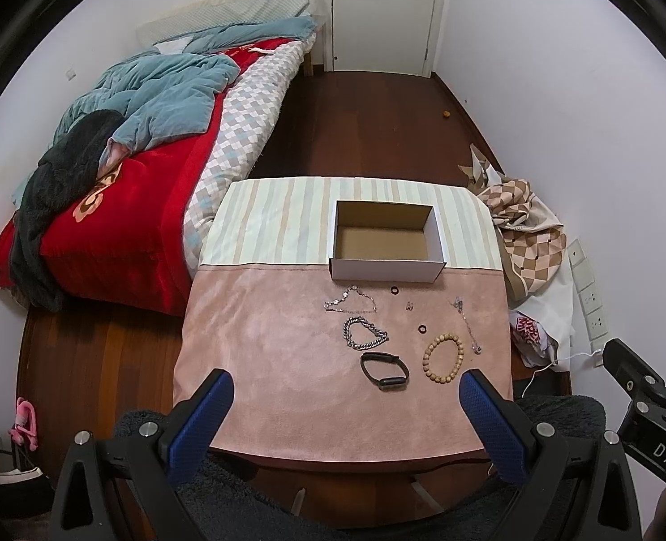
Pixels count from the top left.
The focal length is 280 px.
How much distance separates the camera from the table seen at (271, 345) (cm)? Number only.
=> 40.2
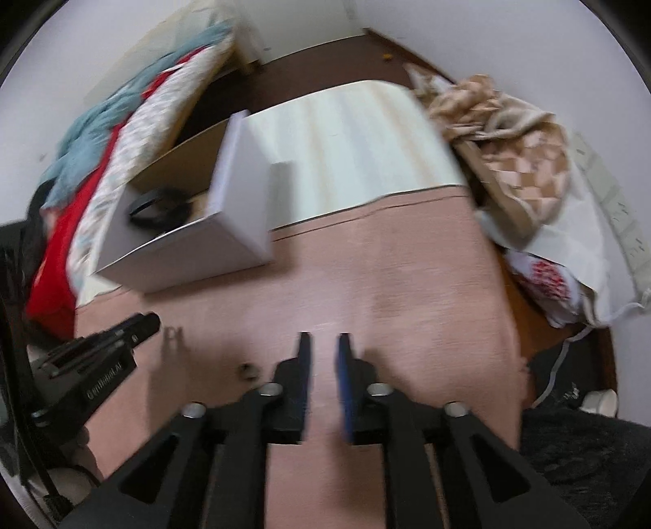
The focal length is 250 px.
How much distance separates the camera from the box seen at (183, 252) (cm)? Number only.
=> 15.5
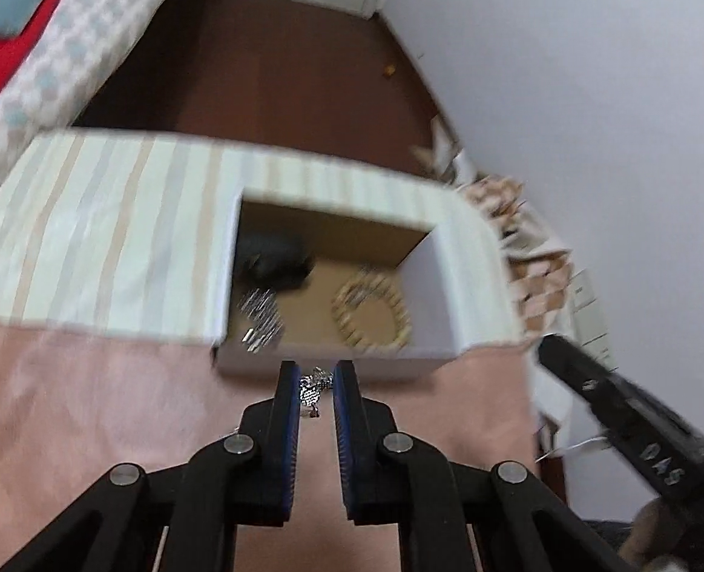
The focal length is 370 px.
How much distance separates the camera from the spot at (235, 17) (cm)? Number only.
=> 135.2
